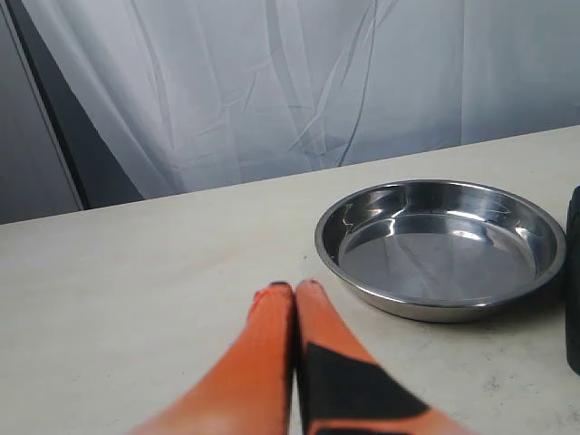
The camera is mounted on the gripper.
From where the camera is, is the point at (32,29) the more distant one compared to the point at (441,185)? Yes.
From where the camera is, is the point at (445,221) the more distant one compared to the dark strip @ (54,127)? No.
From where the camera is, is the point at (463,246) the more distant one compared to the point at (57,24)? No.
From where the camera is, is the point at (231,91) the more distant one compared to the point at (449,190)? Yes.
